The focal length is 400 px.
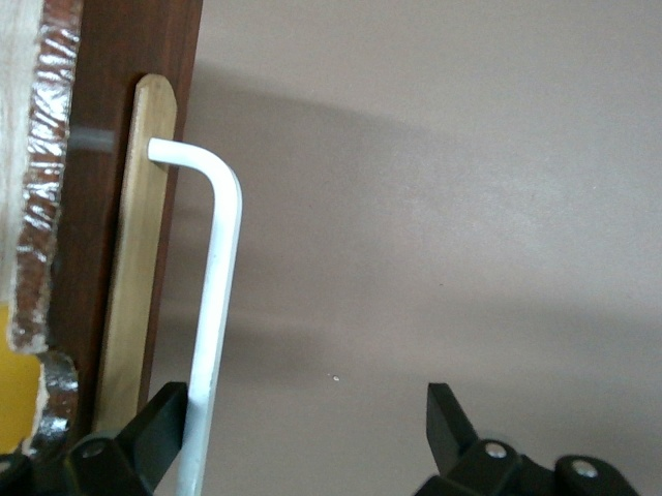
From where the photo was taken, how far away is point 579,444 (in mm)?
314

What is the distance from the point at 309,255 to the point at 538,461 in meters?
0.243

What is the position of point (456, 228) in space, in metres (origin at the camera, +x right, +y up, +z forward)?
(0.091, 0.018, 0.297)

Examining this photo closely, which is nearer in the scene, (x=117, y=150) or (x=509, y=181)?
(x=117, y=150)

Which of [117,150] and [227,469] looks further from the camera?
[227,469]

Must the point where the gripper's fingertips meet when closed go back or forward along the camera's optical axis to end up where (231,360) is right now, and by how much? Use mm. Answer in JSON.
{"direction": "forward", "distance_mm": 134}

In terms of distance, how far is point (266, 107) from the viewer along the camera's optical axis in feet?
0.937

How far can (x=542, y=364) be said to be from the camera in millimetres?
308

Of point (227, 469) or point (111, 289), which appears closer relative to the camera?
point (111, 289)

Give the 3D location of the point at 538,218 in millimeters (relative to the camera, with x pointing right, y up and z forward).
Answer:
(153, 25, 299)

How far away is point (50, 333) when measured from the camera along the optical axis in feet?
0.361

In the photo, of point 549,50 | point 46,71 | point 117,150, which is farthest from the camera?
point 549,50

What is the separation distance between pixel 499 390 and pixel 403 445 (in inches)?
3.36

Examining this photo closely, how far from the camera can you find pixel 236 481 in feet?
1.003

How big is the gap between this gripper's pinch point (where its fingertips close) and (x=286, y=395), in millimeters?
148

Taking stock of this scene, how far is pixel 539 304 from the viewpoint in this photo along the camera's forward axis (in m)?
0.304

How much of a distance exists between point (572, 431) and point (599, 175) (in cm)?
20.0

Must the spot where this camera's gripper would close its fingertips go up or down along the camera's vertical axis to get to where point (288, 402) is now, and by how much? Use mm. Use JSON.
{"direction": "down", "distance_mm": 51}

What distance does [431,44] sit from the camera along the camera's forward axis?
0.287 m

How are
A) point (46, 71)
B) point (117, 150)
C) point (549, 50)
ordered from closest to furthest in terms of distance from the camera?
point (46, 71), point (117, 150), point (549, 50)

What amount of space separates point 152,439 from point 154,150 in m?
0.093

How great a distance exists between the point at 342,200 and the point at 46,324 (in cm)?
21.1

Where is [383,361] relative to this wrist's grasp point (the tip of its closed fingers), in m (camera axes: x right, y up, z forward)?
(0.047, -0.020, 0.139)

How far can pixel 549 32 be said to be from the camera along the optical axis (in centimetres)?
28.9

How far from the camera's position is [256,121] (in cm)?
28.6

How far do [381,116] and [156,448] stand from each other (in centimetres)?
24.7

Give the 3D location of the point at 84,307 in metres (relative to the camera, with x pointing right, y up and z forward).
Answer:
(-0.077, -0.017, 0.123)
